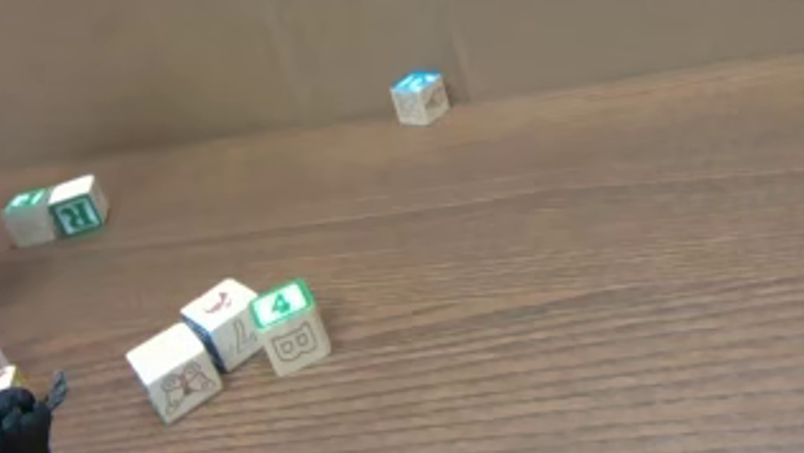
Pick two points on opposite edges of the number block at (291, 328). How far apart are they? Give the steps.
True span ~ 4.1 cm
Edge pixels: (275, 289), (308, 366)
Apparent span = sqrt((308 - 275)**2 + (366 - 289)**2) = 84 px
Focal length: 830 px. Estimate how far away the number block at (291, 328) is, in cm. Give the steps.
Depth = focal length * true span / apparent span = 830 * 4.1 / 84 = 40.5 cm
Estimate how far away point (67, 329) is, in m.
0.49
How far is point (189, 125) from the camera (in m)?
0.72
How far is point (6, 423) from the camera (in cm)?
8.3
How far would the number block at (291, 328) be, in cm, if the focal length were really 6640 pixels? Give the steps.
Depth = focal length * true span / apparent span = 6640 * 4.1 / 84 = 324.1 cm
